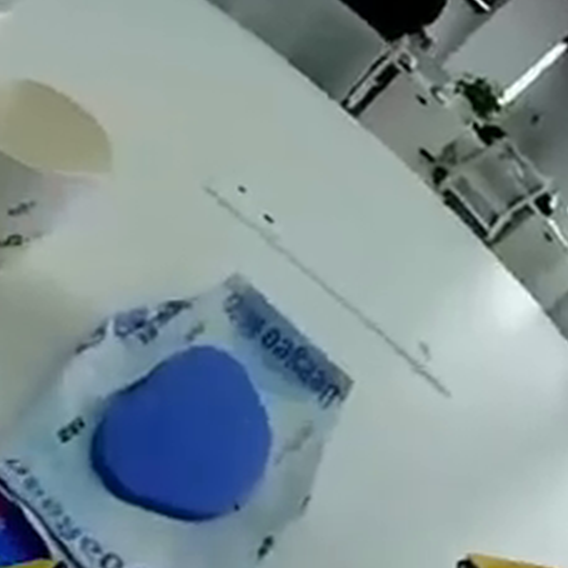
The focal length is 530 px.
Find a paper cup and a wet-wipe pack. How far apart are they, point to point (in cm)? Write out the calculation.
Paper cup: at (28, 121), depth ≈ 20.1 cm
Wet-wipe pack: at (166, 539), depth ≈ 20.3 cm
Offset in the image plane ≈ 18.8 cm
Depth offset = 20.3 - 20.1 = 0.2 cm
Straight-line distance = √(offset in the image plane² + depth offset²) = √(18.8² + 0.2²) = 18.8 cm
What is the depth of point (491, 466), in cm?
44.9
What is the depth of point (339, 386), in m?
0.315
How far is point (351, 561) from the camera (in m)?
0.274
